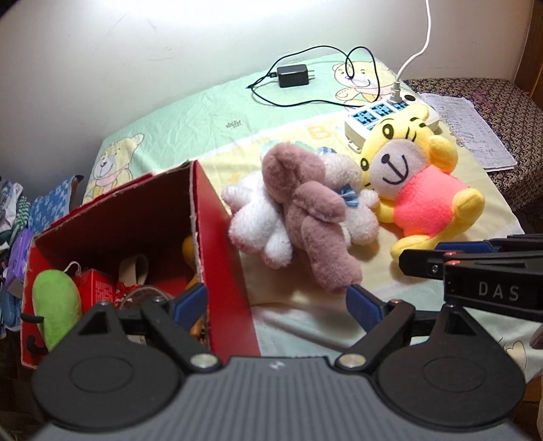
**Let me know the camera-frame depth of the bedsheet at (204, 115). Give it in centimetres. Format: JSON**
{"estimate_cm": 48.7}

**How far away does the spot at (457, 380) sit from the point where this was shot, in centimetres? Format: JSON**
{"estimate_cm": 4.3}

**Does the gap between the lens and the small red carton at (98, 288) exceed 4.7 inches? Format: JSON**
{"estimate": true}

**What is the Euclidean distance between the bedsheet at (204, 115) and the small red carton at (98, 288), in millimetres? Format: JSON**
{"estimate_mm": 395}

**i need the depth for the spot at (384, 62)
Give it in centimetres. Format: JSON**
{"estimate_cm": 58.4}

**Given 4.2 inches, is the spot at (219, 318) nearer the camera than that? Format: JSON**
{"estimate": false}

